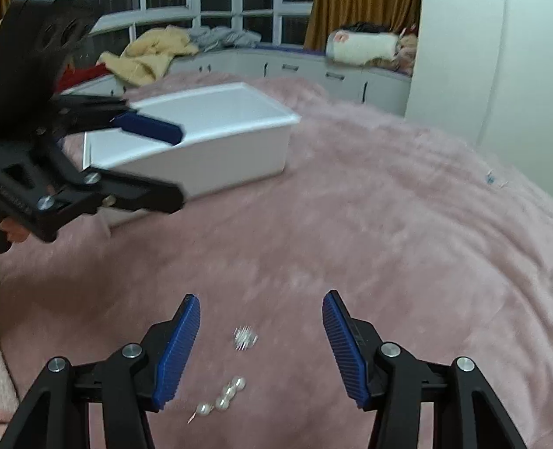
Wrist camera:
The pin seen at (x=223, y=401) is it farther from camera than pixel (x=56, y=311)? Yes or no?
no

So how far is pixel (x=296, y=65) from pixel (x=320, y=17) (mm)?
647 millimeters

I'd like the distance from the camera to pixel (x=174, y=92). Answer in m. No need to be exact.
0.82 meters

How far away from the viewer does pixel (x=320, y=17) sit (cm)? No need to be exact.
172 centimeters

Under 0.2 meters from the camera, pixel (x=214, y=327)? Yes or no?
no

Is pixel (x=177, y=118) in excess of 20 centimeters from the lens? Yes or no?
yes

